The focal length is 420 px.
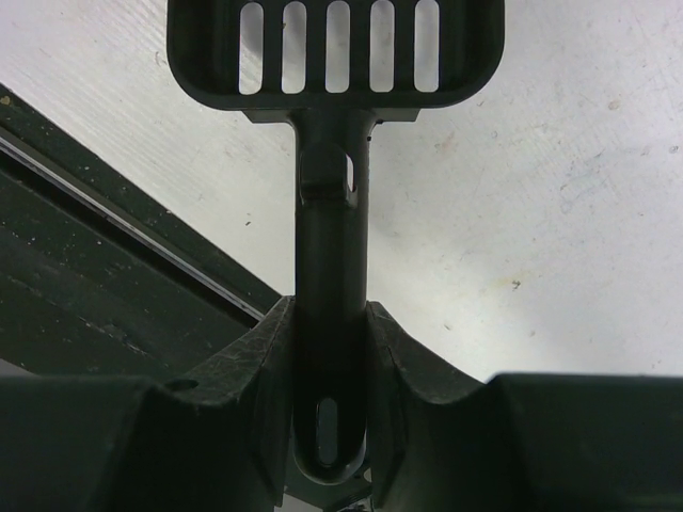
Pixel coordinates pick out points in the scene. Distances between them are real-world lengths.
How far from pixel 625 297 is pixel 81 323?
0.34 m

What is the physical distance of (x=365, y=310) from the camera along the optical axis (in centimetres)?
12.9

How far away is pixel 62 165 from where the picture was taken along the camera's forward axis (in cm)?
20.5

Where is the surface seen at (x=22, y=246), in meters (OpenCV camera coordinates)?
(-0.173, -0.004, 0.227)

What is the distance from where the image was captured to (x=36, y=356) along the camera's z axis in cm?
27.2

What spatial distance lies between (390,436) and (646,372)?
0.31m

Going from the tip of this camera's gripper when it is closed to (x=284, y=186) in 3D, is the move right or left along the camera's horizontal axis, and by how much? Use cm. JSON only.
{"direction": "left", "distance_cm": 2.5}

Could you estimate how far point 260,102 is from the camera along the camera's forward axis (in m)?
0.12

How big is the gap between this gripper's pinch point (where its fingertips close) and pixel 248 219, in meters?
0.09

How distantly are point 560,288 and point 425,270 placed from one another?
0.09 meters

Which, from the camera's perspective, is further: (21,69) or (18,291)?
(18,291)

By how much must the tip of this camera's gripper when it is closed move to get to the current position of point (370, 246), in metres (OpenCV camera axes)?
(0.020, -0.023, 0.083)

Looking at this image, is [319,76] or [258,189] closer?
[319,76]

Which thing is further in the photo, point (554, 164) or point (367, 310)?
point (554, 164)

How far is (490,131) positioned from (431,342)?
0.14m

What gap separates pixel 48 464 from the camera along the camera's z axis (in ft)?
0.10

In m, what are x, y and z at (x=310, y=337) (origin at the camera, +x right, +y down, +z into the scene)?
(-0.009, 0.025, 0.125)

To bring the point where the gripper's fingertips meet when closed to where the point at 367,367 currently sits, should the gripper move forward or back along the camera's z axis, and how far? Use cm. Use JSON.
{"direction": "back", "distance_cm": 2.9}

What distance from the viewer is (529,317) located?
0.26 metres

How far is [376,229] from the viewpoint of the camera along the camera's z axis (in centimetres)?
22.7

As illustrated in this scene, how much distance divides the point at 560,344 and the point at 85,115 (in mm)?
304

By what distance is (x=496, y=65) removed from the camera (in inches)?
4.65

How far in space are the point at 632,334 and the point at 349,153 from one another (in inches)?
10.19

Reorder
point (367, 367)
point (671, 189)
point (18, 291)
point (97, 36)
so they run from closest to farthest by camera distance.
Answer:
1. point (367, 367)
2. point (97, 36)
3. point (671, 189)
4. point (18, 291)

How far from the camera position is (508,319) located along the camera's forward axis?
0.27 meters

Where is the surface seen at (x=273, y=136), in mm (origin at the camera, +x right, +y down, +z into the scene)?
(-31, -56, 196)

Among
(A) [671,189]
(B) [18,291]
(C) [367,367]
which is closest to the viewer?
(C) [367,367]
